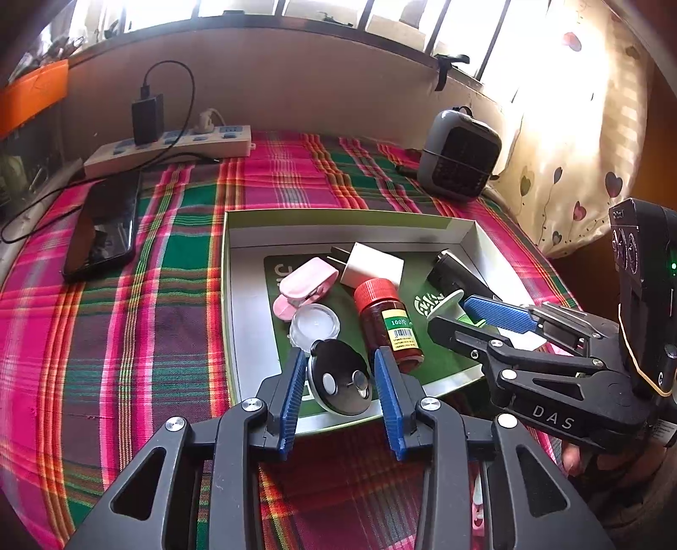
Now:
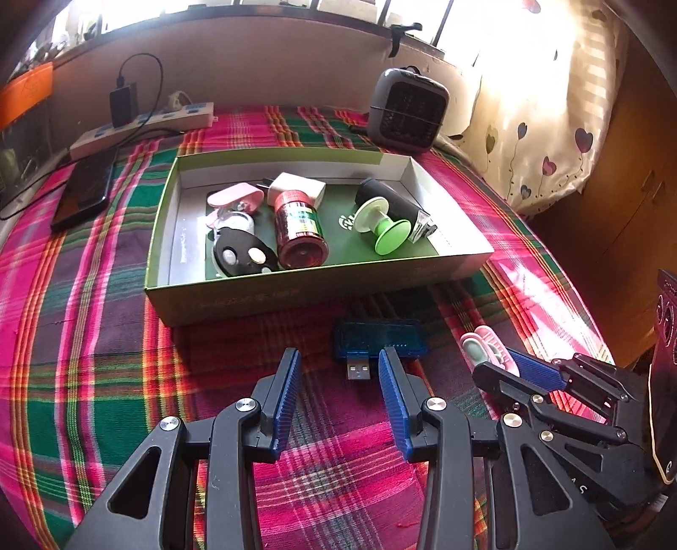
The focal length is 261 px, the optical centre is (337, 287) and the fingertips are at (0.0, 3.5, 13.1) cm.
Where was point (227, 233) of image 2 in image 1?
[323, 351]
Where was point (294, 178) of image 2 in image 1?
[370, 253]
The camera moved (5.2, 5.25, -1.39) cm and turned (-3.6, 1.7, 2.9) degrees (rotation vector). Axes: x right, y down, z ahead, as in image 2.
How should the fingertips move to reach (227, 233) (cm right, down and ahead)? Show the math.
Same point in image 1: (323, 351)
Lens distortion: small
With the camera's turn undone = (323, 351) rotated by (3.6, -1.7, -2.9) degrees = (318, 335)
Parallax in y = 335 - 233 = 102 px
Pixels from centre = 335 - 287 = 48 px
Depth = (focal length × move down - pixels from centre × move ahead) / parallax = (261 × 5.25 - 48 × (-1.39)) / 102 = (1370.25 - (-66.72)) / 102 = 1436.97 / 102 = 14.1 cm
Right of the camera ≈ -6.4 cm
Down from the camera ≈ -3.2 cm
Offset = (right, down, depth) - fingertips = (-6.4, -3.2, 14.1) - (0.0, 3.5, 13.1) = (-6.4, -6.7, 1.0) cm
Between the fingers? no
